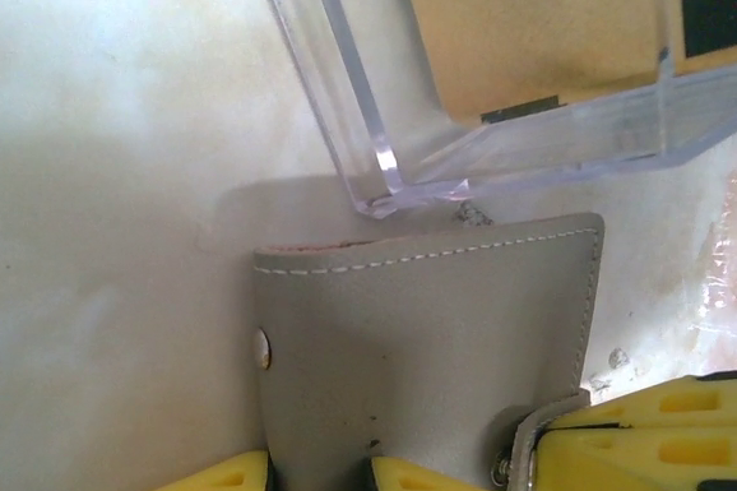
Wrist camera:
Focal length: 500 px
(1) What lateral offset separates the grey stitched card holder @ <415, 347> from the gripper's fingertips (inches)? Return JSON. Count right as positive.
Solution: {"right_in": 0.6}
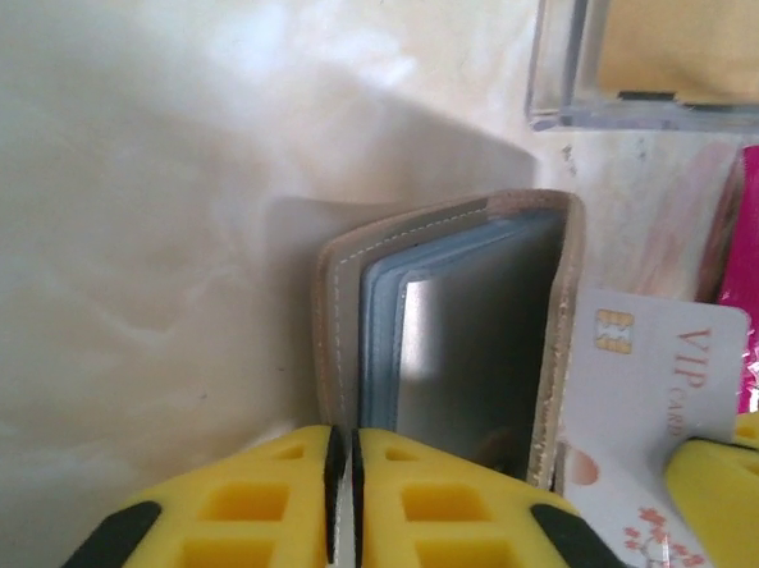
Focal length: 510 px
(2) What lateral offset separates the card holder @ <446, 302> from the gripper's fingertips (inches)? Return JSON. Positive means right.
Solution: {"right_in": 0.9}
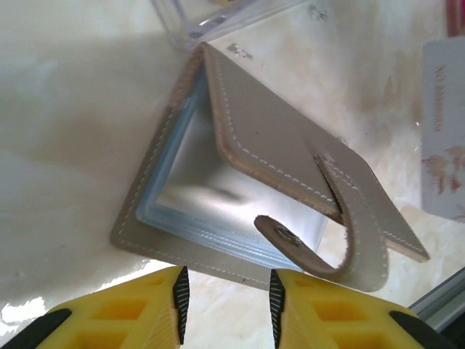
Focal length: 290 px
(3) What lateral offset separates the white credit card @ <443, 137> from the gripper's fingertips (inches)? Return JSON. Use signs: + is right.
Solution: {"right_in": 3.3}
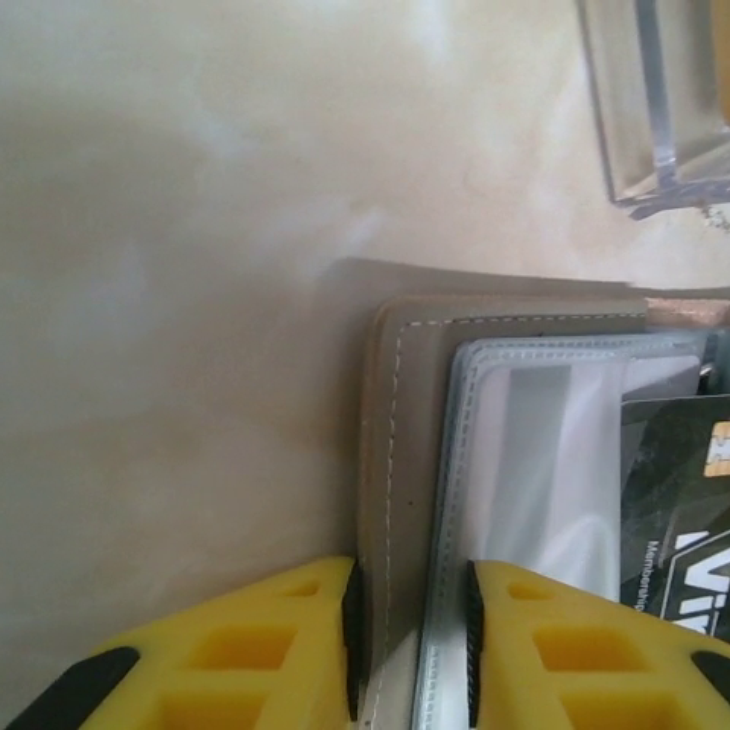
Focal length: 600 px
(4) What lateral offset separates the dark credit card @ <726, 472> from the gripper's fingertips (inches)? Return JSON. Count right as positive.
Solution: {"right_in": 2.3}
